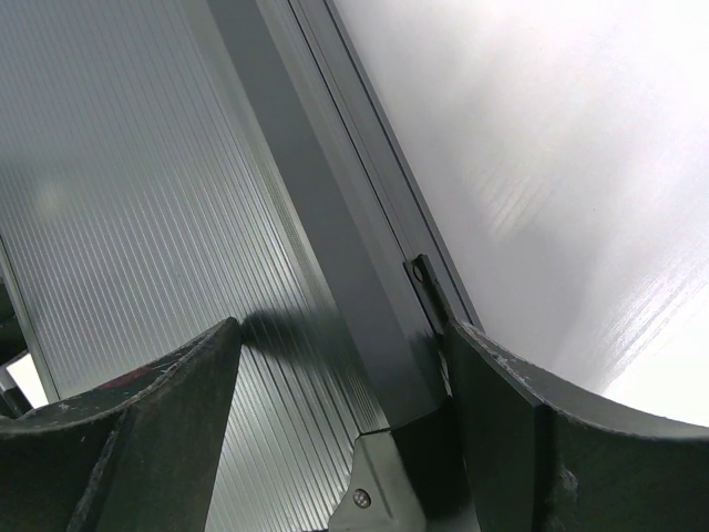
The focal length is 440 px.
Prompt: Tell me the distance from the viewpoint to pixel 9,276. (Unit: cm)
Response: 22.4cm.

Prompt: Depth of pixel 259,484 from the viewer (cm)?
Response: 15.4cm.

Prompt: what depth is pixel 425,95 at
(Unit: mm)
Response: 199mm.

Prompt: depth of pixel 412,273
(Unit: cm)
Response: 14.5cm.

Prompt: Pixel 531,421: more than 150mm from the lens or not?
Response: No.

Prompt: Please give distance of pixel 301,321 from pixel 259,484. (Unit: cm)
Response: 6.6cm.

